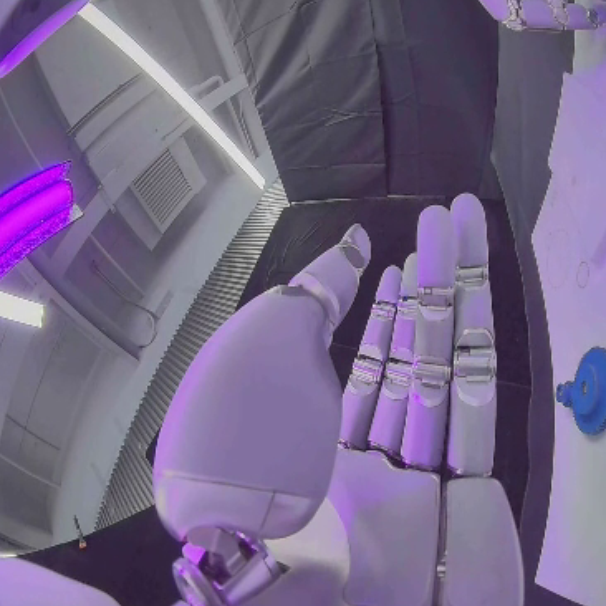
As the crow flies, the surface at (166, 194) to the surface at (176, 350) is 1.03 metres.
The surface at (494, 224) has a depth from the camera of 0.83 metres.
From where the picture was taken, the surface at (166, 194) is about 1.59 metres away.
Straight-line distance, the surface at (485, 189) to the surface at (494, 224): 0.18 metres.
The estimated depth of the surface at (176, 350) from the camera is 1.34 metres.
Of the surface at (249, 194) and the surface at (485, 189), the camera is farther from the surface at (249, 194).
